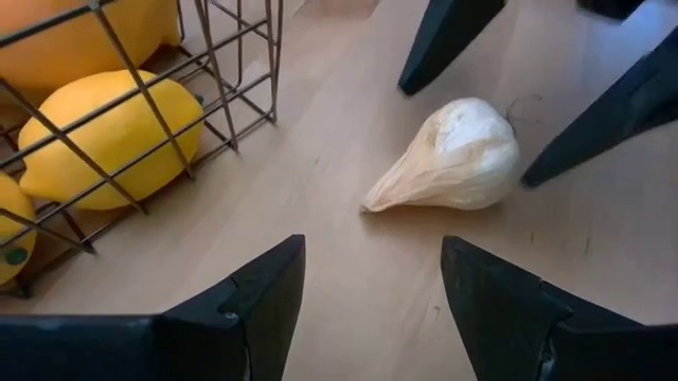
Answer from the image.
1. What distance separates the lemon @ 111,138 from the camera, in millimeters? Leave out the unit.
127
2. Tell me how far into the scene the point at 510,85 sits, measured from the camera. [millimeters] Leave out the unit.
205
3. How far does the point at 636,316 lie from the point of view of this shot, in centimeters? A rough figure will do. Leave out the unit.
14
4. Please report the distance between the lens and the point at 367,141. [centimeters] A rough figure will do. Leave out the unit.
18
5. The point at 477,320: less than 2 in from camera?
no
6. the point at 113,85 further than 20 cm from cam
no
